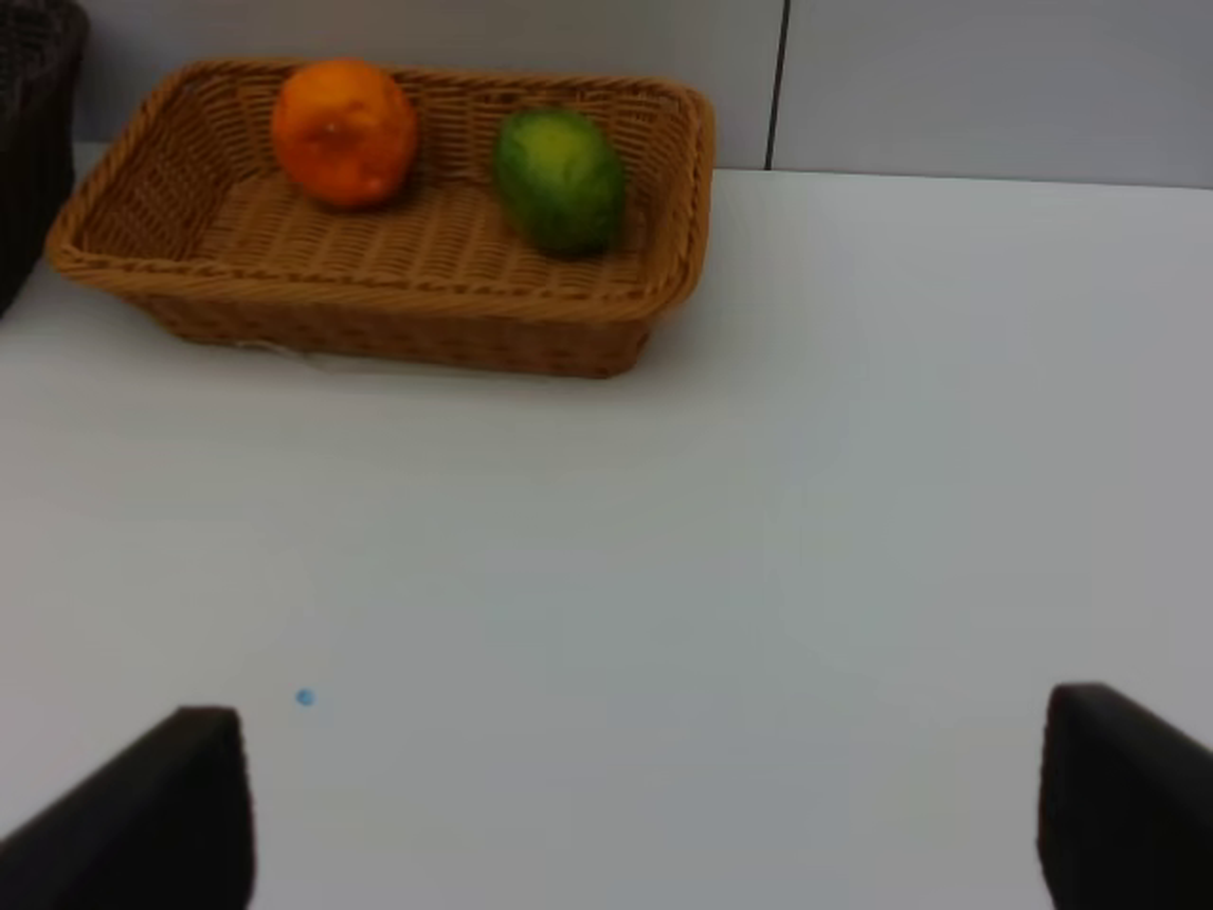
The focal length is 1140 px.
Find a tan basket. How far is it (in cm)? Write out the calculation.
Pixel: (380, 319)
Opposite edges: (73, 195), (707, 233)
Span in the image = √((707 − 73)² + (233 − 195)²) = 635 px
Physical span ≈ 29.4 cm
Distance from the camera = focal length × physical span ÷ span in the image = 1140 × 29.4 ÷ 635 = 52.8 cm
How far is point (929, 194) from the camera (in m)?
0.65
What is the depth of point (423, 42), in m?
0.62
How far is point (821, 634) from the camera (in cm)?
44.0
